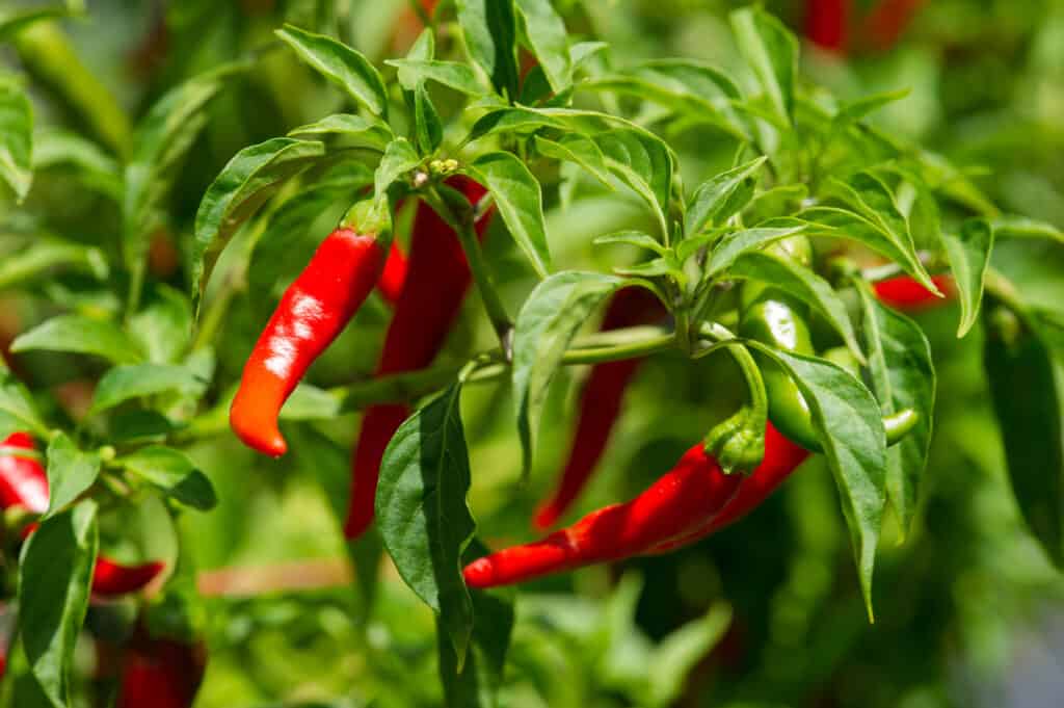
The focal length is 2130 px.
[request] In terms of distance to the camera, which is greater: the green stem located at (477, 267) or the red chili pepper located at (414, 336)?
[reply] the red chili pepper
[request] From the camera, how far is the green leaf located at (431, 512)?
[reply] 51.3 cm
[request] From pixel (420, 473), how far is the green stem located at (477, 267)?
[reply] 6.0 cm
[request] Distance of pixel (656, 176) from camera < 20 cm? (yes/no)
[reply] no
